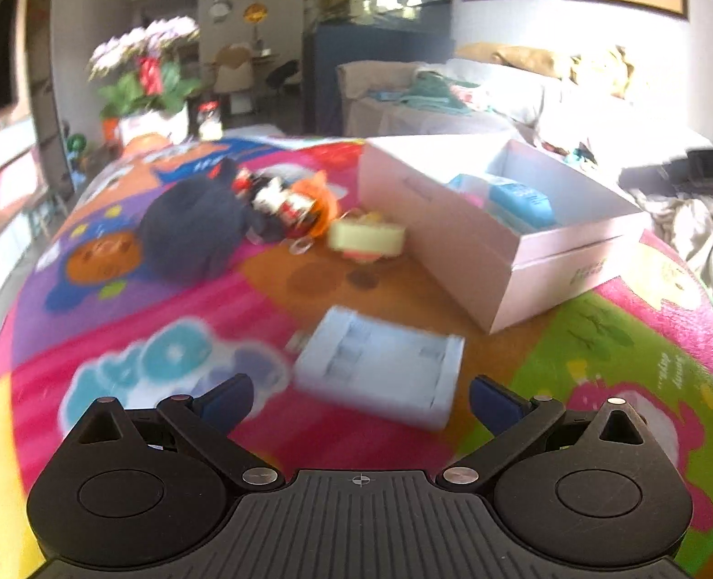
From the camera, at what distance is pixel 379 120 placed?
4.757 feet

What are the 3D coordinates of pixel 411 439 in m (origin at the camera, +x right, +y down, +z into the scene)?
(0.025, 0.070, 0.145)

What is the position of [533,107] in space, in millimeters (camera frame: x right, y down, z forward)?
(816, -849, 1249)

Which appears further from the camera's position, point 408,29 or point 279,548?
point 408,29

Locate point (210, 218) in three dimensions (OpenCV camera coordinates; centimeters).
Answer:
(-9.5, -4.6, 20.4)

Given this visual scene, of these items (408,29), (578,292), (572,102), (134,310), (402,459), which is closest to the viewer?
(402,459)

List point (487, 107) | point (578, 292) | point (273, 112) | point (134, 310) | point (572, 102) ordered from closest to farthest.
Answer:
1. point (134, 310)
2. point (578, 292)
3. point (572, 102)
4. point (487, 107)
5. point (273, 112)

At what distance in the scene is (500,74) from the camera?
1379 millimetres

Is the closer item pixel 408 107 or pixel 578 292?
pixel 578 292

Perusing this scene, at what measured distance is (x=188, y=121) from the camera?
1.002 meters

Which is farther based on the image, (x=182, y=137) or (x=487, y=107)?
(x=487, y=107)

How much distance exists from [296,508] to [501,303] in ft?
0.549

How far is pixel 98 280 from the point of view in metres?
0.216

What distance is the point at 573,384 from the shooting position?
6.53 inches

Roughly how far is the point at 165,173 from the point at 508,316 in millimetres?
414

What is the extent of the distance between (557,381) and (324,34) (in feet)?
7.146

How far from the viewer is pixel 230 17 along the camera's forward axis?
3.805 metres

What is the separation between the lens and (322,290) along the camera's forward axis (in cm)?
22.8

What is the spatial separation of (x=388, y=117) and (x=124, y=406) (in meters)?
1.492

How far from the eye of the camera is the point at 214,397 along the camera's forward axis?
10.3 cm

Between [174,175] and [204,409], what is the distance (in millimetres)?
373

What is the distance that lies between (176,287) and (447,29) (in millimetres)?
2569

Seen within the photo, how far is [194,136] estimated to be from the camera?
103.3 centimetres
